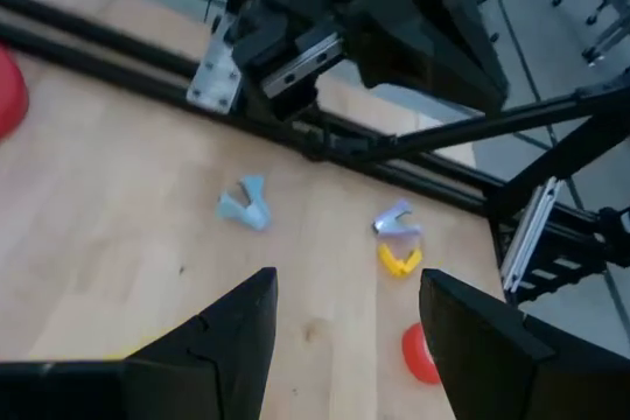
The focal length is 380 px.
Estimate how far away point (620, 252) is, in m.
0.587
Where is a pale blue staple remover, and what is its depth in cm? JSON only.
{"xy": [245, 204], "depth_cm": 40.5}
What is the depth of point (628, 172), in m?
2.823
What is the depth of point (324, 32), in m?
0.193
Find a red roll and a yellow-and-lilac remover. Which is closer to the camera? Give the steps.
Red roll: at (418, 352), depth: about 36.6 cm
Yellow-and-lilac remover: at (401, 264), depth: about 42.4 cm
Depths: 36.6 < 42.4
Closer to the camera: red roll
